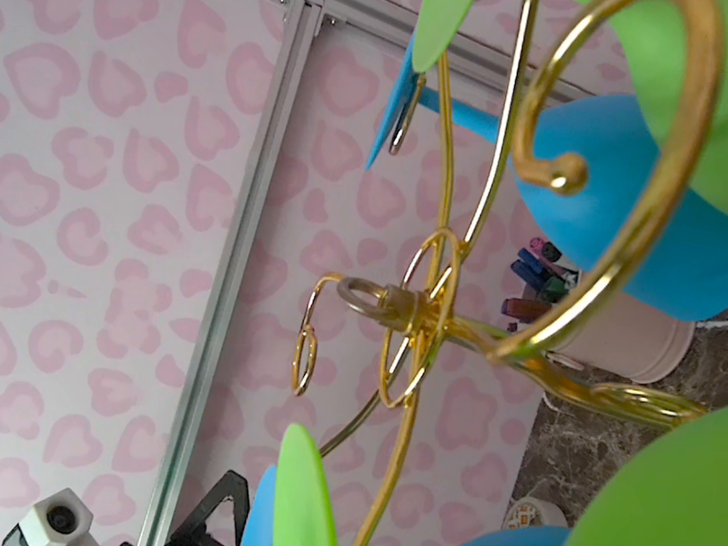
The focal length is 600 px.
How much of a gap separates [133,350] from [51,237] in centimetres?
14.6

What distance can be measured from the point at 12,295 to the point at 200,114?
0.927ft

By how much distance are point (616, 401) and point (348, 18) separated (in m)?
0.561

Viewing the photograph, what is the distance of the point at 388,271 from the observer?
2.417 feet

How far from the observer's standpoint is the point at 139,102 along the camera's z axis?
67.5 centimetres

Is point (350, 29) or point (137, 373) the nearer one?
point (137, 373)

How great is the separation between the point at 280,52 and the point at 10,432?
503 millimetres

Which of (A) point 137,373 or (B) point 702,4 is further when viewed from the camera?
(A) point 137,373

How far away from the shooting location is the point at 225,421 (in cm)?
69.9

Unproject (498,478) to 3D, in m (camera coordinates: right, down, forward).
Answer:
(0.174, 0.253, 0.768)

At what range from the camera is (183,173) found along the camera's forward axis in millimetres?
686

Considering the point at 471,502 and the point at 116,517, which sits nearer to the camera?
the point at 116,517

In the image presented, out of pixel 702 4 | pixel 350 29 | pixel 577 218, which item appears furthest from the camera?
pixel 350 29

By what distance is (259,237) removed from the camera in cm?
70.5

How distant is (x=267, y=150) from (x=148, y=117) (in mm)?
137

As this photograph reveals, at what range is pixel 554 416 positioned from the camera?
0.665 meters

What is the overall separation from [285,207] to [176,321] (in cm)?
17.8

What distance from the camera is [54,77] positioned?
65.7cm

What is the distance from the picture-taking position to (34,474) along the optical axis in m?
0.653

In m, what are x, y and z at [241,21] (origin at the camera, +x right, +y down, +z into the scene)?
(-0.140, -0.258, 0.696)

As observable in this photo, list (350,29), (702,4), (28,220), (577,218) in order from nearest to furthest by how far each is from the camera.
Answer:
(702,4) → (577,218) → (28,220) → (350,29)

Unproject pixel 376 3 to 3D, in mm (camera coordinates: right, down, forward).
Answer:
(12, -273, 695)

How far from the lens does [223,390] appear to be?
2.290ft
